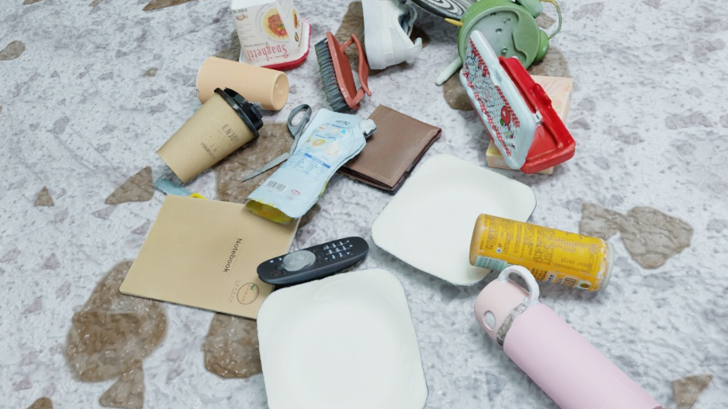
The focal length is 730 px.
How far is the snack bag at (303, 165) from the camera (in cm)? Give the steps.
Opposite edges: (352, 114), (267, 219)
Physical size across the view ≈ 17.6 cm
Apparent size = √((352 - 267)² + (219 - 114)²) = 135 px
Distance = focal length × physical size / apparent size = 730 × 17.6 / 135 = 95.2 cm
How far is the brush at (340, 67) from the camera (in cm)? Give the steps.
Opposite edges: (330, 31), (345, 112)
Physical size across the view ≈ 12.2 cm
Apparent size = √((345 - 330)² + (112 - 31)²) = 82 px
Distance = focal length × physical size / apparent size = 730 × 12.2 / 82 = 108.6 cm
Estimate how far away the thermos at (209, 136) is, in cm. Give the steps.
Opposite edges: (248, 101), (176, 177)
Physical size across the view ≈ 14.9 cm
Apparent size = √((248 - 176)² + (177 - 101)²) = 105 px
Distance = focal length × physical size / apparent size = 730 × 14.9 / 105 = 103.6 cm
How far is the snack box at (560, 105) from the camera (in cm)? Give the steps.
Opposite edges: (561, 77), (537, 174)
Physical size across the view ≈ 13.3 cm
Apparent size = √((561 - 537)² + (174 - 77)²) = 100 px
Distance = focal length × physical size / apparent size = 730 × 13.3 / 100 = 97.1 cm
